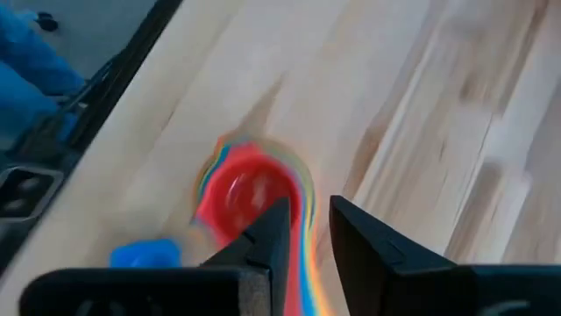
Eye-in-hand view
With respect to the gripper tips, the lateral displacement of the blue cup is 12.4 cm left.
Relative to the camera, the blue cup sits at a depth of 22.5 cm.
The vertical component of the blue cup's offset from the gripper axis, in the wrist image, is 9.5 cm down.
